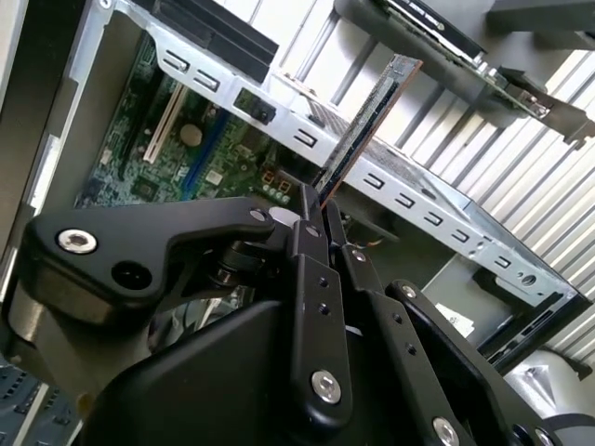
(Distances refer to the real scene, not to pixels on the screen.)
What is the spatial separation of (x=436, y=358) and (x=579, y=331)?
0.533 metres

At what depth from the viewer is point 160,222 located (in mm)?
83

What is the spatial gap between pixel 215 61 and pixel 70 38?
64mm

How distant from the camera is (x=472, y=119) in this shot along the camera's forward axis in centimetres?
35.3

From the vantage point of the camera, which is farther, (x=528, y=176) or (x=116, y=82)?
(x=528, y=176)

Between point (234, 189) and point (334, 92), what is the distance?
0.434 feet

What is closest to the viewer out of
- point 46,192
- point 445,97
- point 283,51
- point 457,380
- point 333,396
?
point 333,396

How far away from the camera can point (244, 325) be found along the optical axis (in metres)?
0.076

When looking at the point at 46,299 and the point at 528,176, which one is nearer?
the point at 46,299

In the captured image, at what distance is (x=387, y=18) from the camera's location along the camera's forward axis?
0.303 metres

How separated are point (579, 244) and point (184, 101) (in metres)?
0.462

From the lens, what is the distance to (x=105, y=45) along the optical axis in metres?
0.175

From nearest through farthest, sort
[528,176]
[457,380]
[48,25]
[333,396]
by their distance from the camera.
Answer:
1. [333,396]
2. [457,380]
3. [48,25]
4. [528,176]

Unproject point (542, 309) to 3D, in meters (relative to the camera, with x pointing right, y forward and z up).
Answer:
(0.171, 0.253, -0.061)

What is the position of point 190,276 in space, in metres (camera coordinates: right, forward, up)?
(-0.028, 0.096, -0.014)

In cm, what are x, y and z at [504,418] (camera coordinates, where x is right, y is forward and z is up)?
(4.4, 7.7, -4.2)

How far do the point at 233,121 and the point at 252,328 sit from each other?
0.287 meters

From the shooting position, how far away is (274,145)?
349 millimetres

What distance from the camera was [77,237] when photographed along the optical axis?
6.7 cm

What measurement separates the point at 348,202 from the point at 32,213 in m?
0.180

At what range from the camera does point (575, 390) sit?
0.474m

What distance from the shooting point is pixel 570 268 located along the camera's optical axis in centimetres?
44.1

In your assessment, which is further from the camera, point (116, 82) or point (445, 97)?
point (445, 97)
